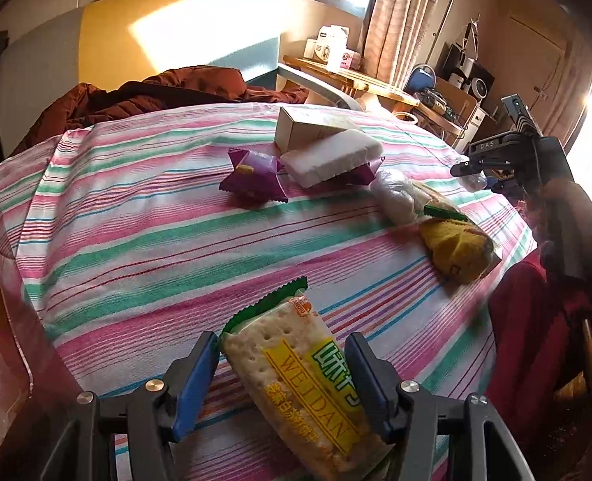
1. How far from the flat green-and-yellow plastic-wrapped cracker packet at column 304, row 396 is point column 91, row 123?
Roughly 20.9 inches.
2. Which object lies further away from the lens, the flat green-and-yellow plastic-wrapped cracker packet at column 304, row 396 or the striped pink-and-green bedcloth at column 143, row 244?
The striped pink-and-green bedcloth.
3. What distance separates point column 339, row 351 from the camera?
Roughly 4.0 inches.
